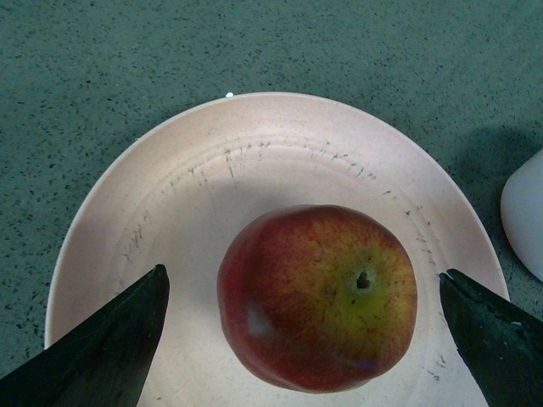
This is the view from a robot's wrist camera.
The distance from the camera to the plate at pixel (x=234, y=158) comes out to 8 in.
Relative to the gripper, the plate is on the left.
